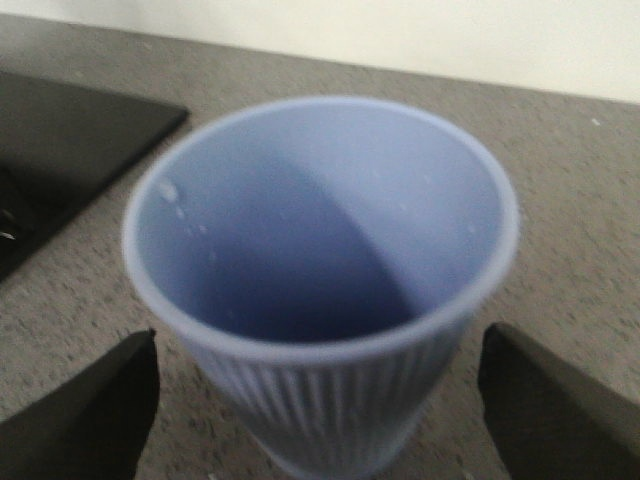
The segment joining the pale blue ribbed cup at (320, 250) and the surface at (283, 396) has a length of 72 mm.
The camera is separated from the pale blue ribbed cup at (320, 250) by 157 mm.
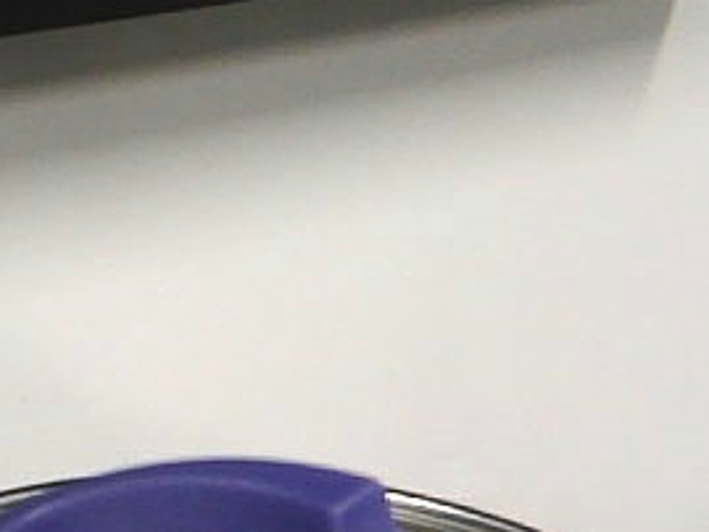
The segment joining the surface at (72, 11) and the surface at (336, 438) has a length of 200 mm.
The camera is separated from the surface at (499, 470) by 485 mm.
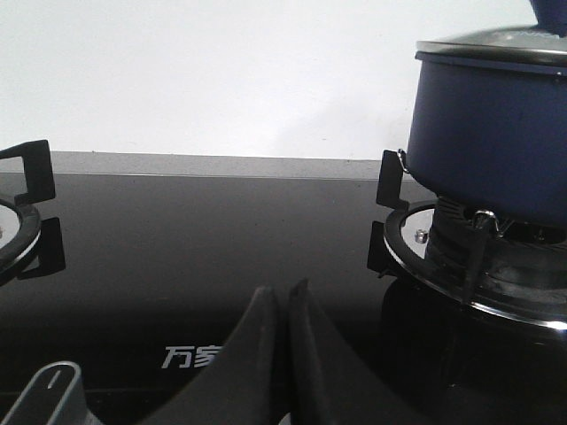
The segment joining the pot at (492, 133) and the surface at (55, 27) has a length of 460 mm.
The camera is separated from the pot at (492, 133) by 239 mm.
